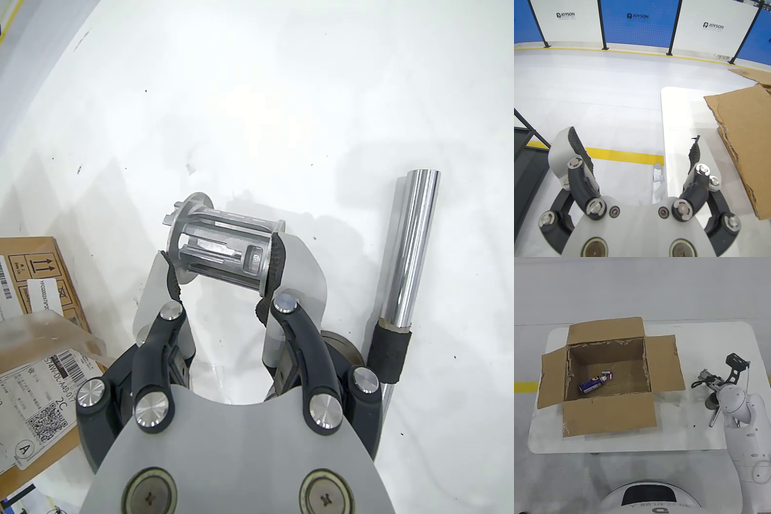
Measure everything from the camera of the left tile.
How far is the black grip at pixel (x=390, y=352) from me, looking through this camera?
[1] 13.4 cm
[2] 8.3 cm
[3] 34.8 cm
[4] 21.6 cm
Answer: 1
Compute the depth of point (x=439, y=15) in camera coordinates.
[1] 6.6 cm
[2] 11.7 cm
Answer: 2
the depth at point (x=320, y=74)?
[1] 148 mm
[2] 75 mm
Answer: 1
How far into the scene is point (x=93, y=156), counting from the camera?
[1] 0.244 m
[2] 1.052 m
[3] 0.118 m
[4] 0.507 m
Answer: 1
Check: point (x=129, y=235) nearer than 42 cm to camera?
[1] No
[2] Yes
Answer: 2
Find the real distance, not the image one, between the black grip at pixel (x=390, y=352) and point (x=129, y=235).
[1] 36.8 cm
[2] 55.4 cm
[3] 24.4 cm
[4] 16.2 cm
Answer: 3
